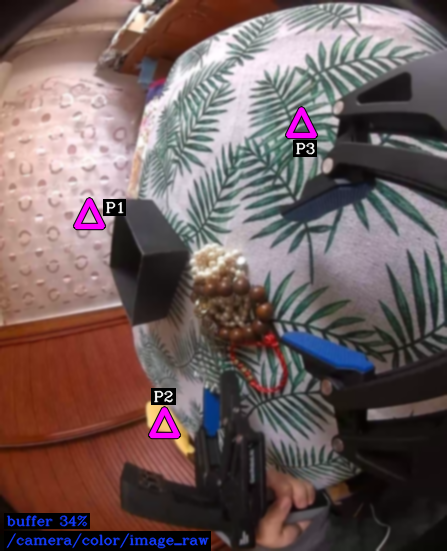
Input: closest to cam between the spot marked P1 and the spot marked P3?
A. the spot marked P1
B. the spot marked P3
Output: B
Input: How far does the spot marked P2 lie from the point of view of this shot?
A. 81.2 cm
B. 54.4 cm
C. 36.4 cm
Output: B
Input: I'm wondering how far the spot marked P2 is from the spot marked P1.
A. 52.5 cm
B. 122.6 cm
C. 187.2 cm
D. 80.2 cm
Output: C
